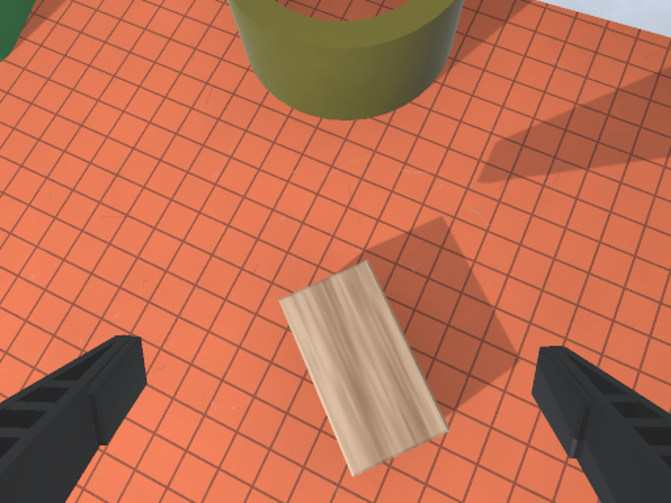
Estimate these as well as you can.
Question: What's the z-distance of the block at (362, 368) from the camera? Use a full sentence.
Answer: The distance from the camera to the block at (362, 368) is 15.9 centimetres.

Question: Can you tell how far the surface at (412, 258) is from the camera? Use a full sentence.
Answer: The distance from the camera to the surface at (412, 258) is 19.7 centimetres.

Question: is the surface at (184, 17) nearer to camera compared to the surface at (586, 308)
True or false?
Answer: False

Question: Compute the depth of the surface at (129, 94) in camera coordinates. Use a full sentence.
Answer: Looking through the camera, the surface at (129, 94) is about 22.4 centimetres away.

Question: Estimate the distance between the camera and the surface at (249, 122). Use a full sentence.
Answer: The surface at (249, 122) appears at a camera distance of 21.7 centimetres.

